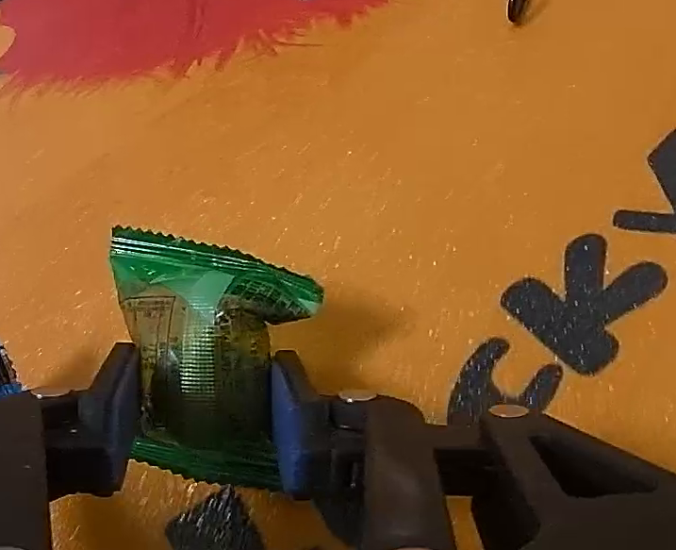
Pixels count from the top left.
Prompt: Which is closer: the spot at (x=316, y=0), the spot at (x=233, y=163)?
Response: spot at (x=233, y=163)

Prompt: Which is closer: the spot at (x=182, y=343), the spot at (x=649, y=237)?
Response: spot at (x=182, y=343)

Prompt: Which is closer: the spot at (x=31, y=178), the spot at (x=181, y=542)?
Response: spot at (x=181, y=542)

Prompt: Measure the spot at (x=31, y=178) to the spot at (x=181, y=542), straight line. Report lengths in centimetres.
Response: 17.2

